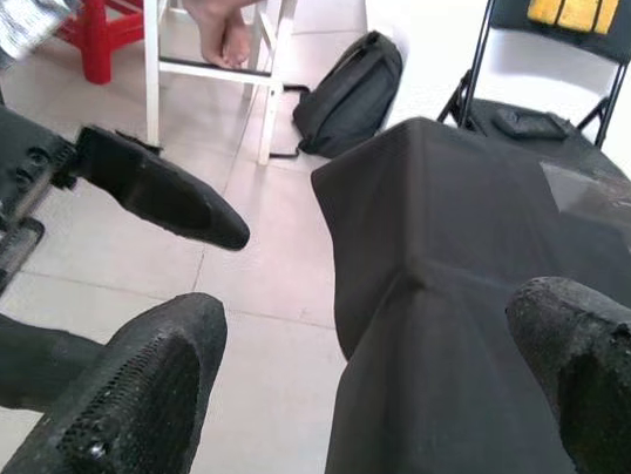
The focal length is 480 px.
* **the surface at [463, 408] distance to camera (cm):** 20.9
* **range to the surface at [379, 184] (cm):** 36.8
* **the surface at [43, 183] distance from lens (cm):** 16.5
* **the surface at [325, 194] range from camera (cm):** 45.9
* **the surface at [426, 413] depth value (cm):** 20.3
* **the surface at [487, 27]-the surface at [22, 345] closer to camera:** surface at [22, 345]
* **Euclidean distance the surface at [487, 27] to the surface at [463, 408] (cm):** 120.6
